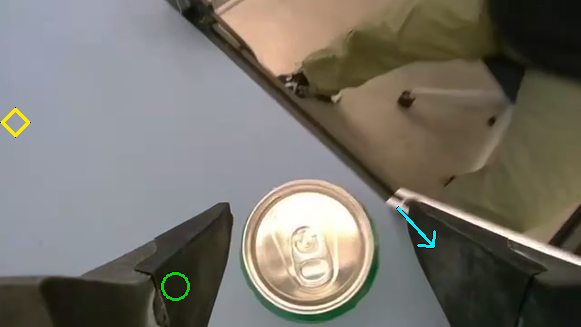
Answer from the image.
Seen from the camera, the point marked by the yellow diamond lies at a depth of 298 millimetres.
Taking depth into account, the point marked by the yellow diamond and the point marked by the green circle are 353 millimetres apart.
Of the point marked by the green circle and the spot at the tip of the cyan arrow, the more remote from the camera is the spot at the tip of the cyan arrow.
